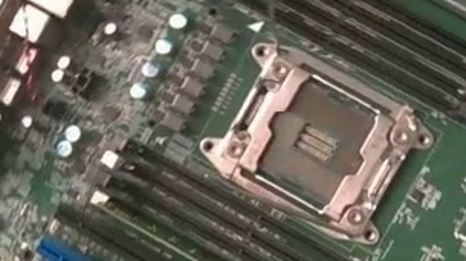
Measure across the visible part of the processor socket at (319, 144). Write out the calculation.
Actual size ≈ 8.4 cm
Opposite edges: (243, 104), (390, 181)
Size in the image = √((390 - 243)² + (181 - 104)²) = 166 px
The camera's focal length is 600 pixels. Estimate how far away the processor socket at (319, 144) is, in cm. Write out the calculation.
Distance = focal length × actual size / size in the image = 600 × 8.4 / 166 = 30.4 cm
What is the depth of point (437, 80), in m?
0.302
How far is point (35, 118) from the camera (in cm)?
32.1
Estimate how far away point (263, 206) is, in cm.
31.3
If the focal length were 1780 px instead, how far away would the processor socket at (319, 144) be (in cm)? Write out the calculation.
Distance = focal length × actual size / size in the image = 1780 × 8.4 / 166 = 90.1 cm
